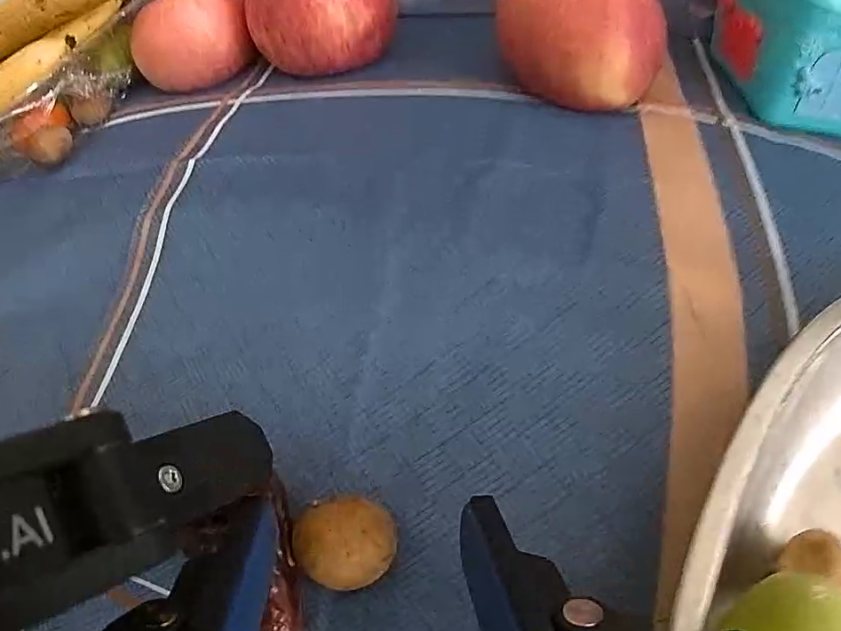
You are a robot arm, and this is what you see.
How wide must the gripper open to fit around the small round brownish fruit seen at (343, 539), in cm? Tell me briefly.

I'd put it at 2.6 centimetres.

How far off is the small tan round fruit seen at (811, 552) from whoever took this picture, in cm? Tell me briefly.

Approximately 9.8 centimetres.

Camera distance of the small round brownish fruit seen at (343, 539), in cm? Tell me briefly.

The small round brownish fruit seen at (343, 539) sits about 12.8 centimetres away.

